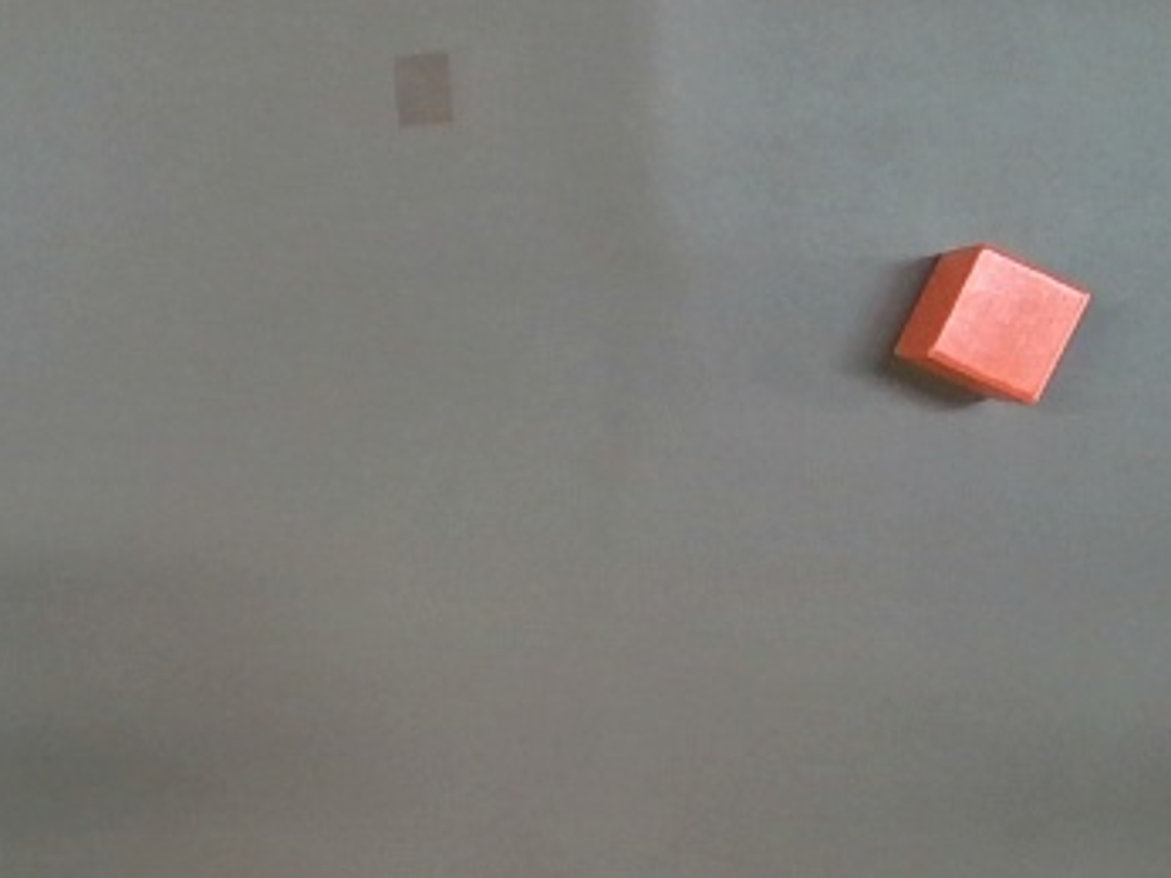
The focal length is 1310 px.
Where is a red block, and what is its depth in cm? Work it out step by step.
Pixel: (997, 319)
Opposite edges: (922, 290), (1059, 356)
Size in the image = √((1059 - 922)² + (356 - 290)²) = 152 px
Physical size ≈ 6.0 cm
Depth = focal length × physical size / size in the image = 1310 × 6.0 / 152 = 51.7 cm
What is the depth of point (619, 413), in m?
0.576
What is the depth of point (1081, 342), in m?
0.563
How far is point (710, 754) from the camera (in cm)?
59.6
